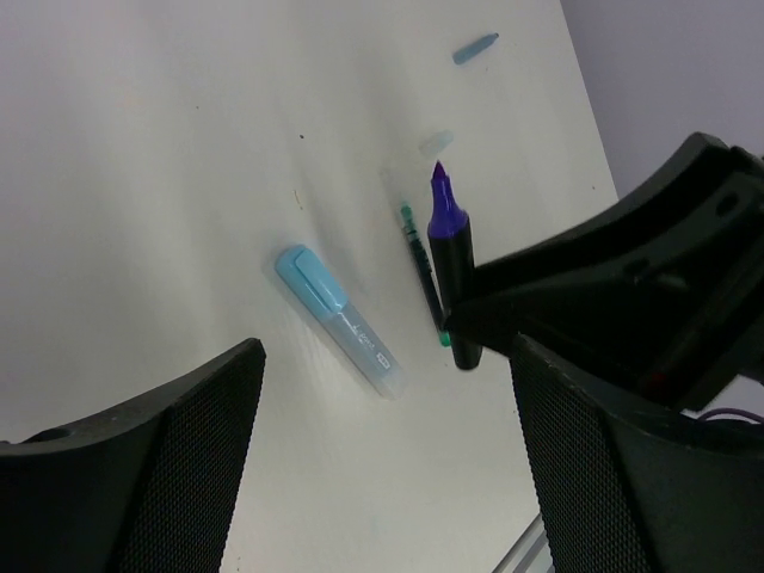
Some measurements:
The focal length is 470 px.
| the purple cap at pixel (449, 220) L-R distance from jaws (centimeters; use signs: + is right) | 2.5 |
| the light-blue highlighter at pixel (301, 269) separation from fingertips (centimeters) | 13.3 |
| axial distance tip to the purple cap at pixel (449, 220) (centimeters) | 5.2 |
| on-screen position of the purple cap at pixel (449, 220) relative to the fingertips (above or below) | above |
